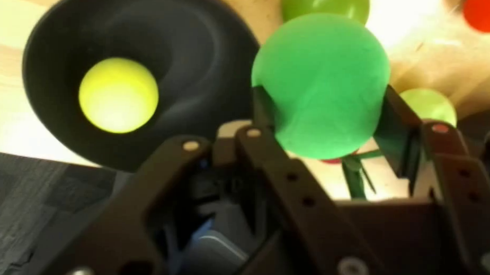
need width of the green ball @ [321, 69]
4.9 cm.
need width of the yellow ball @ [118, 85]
5.6 cm.
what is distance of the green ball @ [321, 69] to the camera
14.7 cm.
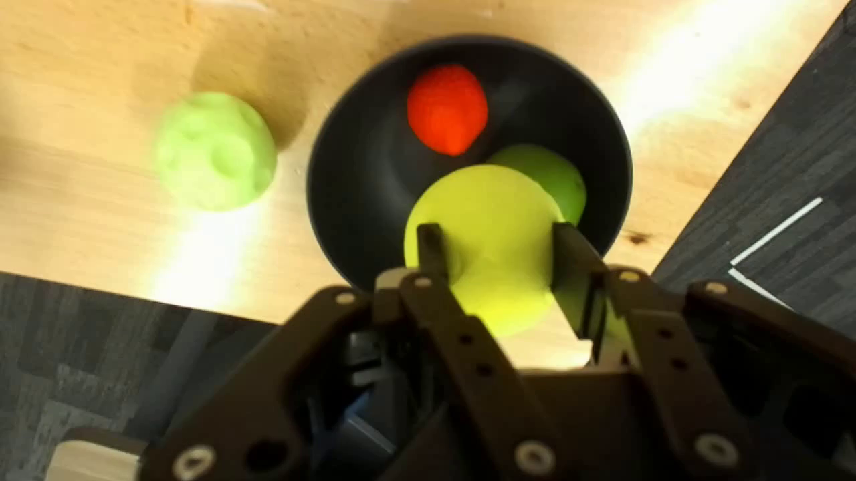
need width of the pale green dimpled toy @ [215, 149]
6.2 cm.
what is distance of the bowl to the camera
30.7 cm.
